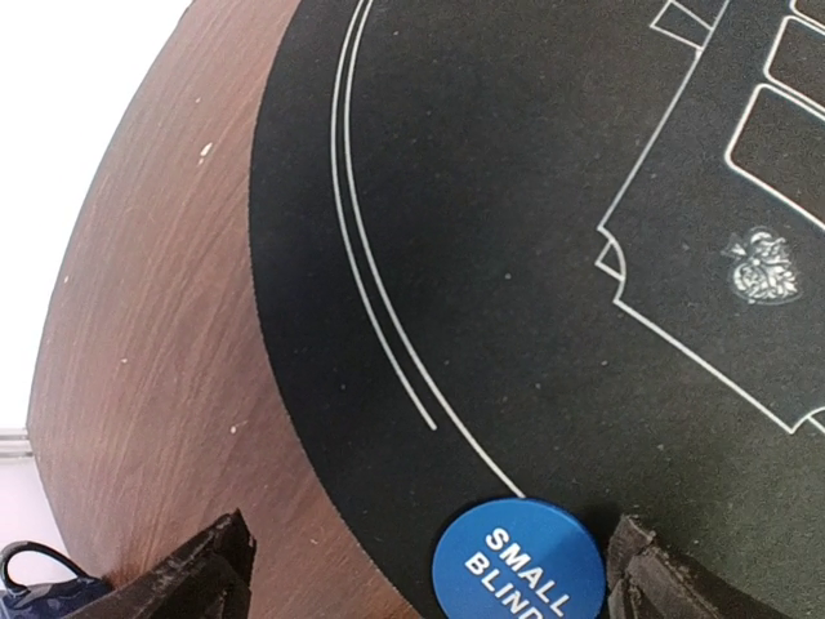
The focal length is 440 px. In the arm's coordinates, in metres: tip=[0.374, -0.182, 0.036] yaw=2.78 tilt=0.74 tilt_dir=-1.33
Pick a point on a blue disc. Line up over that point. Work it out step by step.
Blue disc: pixel (513, 557)
Spot straight below the gripper: (461, 526)
Gap right in the picture ≈ 0.015 m
Gap up in the picture ≈ -0.007 m
Picture right, in the arm's axes = (cos(yaw), sin(yaw)) = (cos(2.78), sin(2.78)) = (-0.935, 0.354)
Picture up, in the arm's axes = (-sin(yaw), cos(yaw)) = (-0.354, -0.935)
Move = gap right × picture right + gap up × picture up = 0.015 × (-0.935, 0.354) + (-0.007) × (-0.354, -0.935) = (-0.012, 0.012) m
Target = tip + move = (0.374, -0.182) + (-0.012, 0.012) = (0.362, -0.170) m
Length of the move = √((-0.012)² + 0.012²) = 0.017 m
Lined up already (within 0.02 m)? 0.017 < 0.02, so yes
